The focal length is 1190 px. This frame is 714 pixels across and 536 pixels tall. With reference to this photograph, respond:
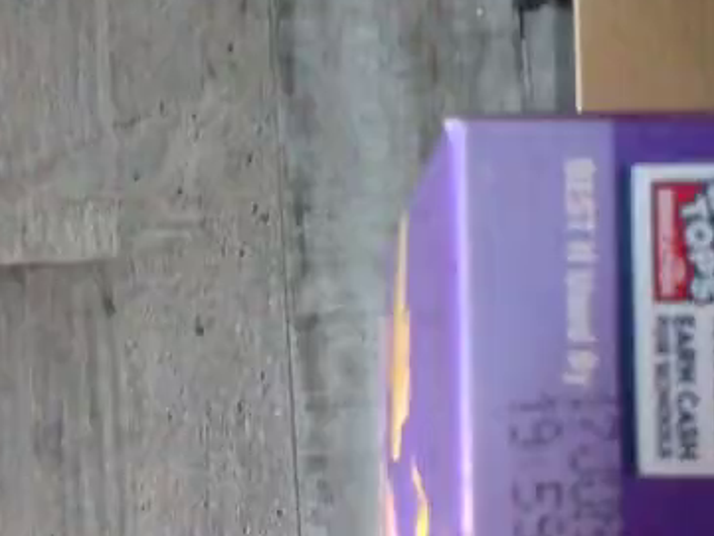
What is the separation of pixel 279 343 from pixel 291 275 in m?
0.02

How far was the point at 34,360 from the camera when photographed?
0.41 metres

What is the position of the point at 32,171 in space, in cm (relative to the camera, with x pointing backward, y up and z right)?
(-40.9, 3.3, -11.2)

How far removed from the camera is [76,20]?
1.348 feet

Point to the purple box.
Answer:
(671, 434)

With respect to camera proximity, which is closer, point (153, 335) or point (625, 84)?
point (625, 84)

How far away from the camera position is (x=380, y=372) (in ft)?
1.36

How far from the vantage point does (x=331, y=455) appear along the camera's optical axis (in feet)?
1.36

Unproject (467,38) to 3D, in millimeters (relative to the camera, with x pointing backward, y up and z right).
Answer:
(-418, 80, 38)

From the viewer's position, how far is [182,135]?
41.2 centimetres

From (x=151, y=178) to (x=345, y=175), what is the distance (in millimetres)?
67

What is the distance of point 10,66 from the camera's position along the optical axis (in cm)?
41.0

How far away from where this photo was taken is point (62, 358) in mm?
409

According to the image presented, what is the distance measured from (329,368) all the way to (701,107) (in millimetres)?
151

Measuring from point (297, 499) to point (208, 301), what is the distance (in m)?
0.07

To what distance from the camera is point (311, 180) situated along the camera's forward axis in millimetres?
414

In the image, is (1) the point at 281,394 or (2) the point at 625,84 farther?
(1) the point at 281,394
